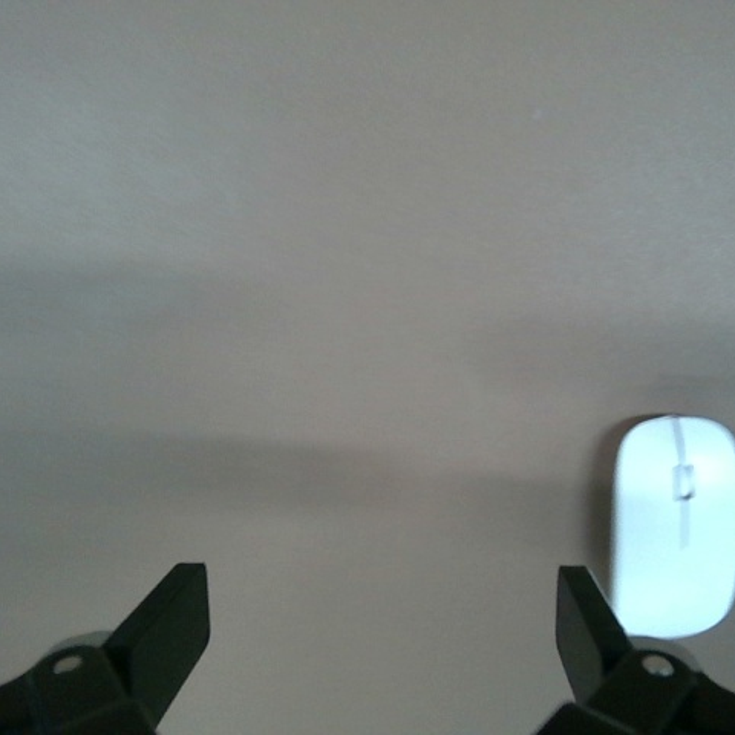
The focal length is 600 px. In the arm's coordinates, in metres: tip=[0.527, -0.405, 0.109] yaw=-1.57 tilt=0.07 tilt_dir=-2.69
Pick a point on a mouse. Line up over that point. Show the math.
Mouse: pixel (676, 527)
Where the gripper would land: (389, 470)
Error right in the image ≈ 0.124 m
Error up in the image ≈ -0.022 m
Image right, in the arm's axes = (cos(yaw), sin(yaw)) = (cos(-1.57), sin(-1.57)) = (0.001, -1.000)
Image up, in the arm's axes = (-sin(yaw), cos(yaw)) = (1.000, 0.001)
Move = error right × image right + error up × image up = 0.124 × (0.001, -1.000) + (-0.022) × (1.000, 0.001) = (-0.022, -0.124) m
New position = tip + move = (0.527, -0.405) + (-0.022, -0.124) = (0.505, -0.529) m
Distance to move = √((-0.022)² + (-0.124)²) = 0.126 m
Already lined up (within 0.02 m)? 0.126 ≥ 0.02, so no
